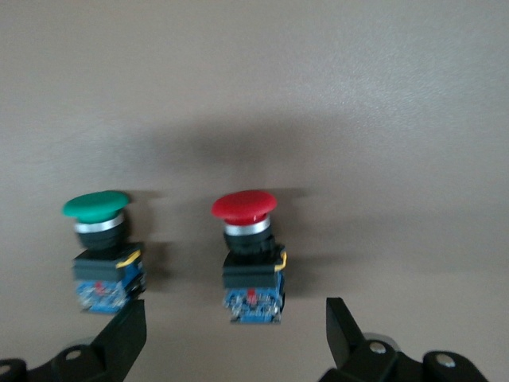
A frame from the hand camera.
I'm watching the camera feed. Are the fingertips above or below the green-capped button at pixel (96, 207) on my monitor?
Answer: Below.
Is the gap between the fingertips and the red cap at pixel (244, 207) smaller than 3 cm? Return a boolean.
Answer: False
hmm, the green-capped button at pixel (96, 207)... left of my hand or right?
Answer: Left.
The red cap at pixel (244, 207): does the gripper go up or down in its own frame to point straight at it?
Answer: Up.
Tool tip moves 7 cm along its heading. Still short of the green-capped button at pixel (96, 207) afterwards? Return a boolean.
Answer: False
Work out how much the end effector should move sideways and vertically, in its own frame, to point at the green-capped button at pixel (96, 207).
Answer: Left 9.0 cm, up 4.6 cm.
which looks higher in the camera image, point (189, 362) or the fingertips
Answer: The fingertips.
